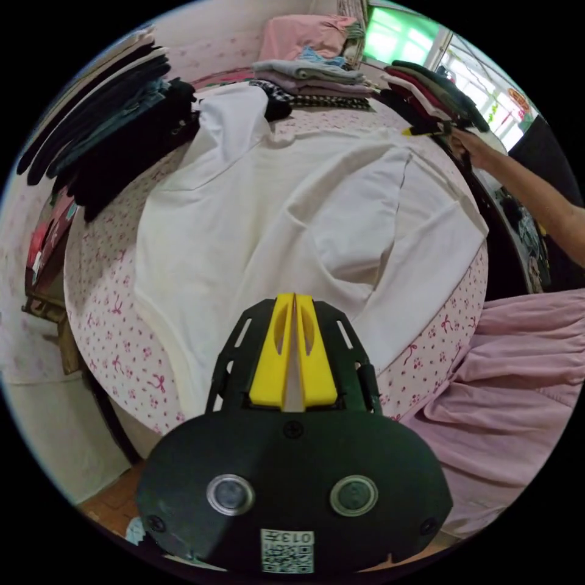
**Estimate how far from the lens the surface at (368, 198) is. Use cm. Roughly is fine.**
25 cm

**How far from the camera would you say the surface at (145, 234) is, in cm? Roughly is fine.**
22 cm

**What's the camera depth reading for the surface at (234, 170), in cm? Roughly is fine.**
25 cm

**How far is the surface at (234, 170) away from the surface at (368, 198), in cm? Roughly is fine.**
24 cm

**What's the range from the camera to the surface at (409, 284), in cm? Roughly is fine.**
23 cm

**Under 12 cm from the camera, the surface at (423, 301)?**
No

